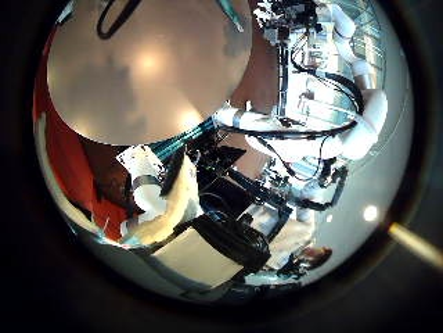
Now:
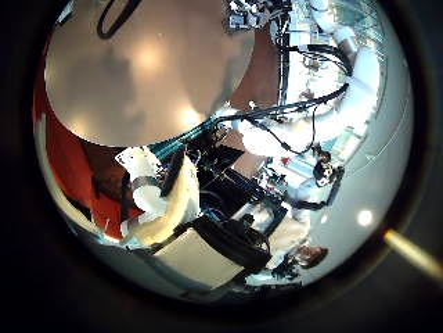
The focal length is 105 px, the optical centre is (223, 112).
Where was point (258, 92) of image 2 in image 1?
[257, 92]
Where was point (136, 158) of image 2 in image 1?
[137, 158]
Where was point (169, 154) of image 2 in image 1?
[170, 154]
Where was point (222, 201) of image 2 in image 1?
[224, 203]
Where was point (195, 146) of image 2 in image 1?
[197, 146]
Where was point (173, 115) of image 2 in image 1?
[174, 116]
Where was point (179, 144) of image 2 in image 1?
[180, 144]
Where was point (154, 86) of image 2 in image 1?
[155, 86]
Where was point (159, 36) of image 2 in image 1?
[160, 38]
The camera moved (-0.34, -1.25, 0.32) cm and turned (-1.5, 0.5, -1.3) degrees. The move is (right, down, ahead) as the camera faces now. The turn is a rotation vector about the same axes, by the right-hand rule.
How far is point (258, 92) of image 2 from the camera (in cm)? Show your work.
Same point in image 1: (257, 92)
Lens distortion: small
Without the rotation = (257, 92) rotated by (1.5, -0.5, 1.3) degrees = (257, 90)
Parallax in y = 90 − 92 = -2 px, too small to triangulate
Depth by eye ≈ 216.9 cm
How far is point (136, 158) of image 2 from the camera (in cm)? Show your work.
Same point in image 1: (137, 158)
Lens distortion: too large to triangulate
Depth by eye ≈ 28.7 cm
